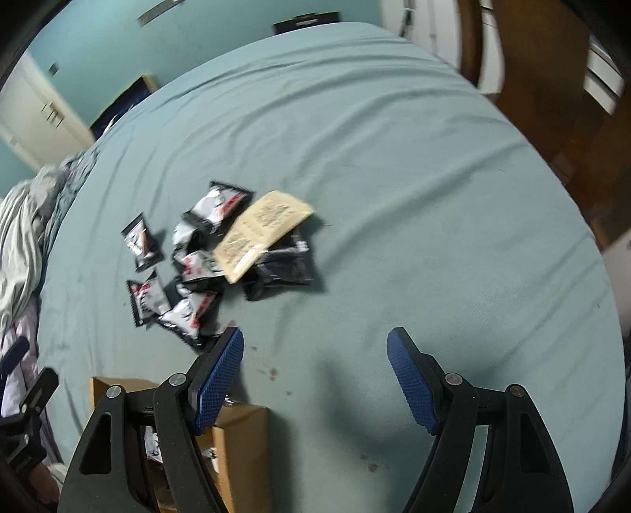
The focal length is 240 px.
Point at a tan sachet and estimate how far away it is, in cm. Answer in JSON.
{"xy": [272, 216], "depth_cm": 21.7}
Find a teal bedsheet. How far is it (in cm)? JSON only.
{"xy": [443, 230], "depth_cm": 20.3}
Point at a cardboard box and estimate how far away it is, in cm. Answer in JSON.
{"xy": [237, 437], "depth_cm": 12.9}
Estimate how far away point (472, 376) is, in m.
0.15
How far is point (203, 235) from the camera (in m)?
0.23
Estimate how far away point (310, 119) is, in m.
0.29
